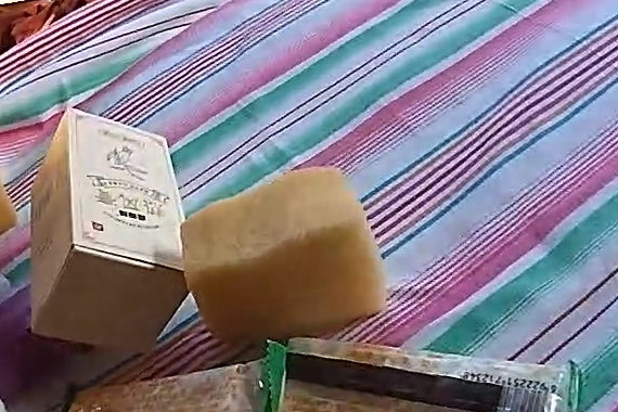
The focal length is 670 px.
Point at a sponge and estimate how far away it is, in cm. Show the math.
Location: (281, 258)
Edge pixels: (195, 300), (369, 226)
Span in pixels = sqrt((369 - 195)**2 + (300 - 226)**2) = 189 px
Physical span ~ 6.3 cm
Distance from the camera = focal length * physical span / span in pixels = 670 * 6.3 / 189 = 22.3 cm
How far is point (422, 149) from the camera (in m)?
0.286
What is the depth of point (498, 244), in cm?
23.9
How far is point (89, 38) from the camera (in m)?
0.460
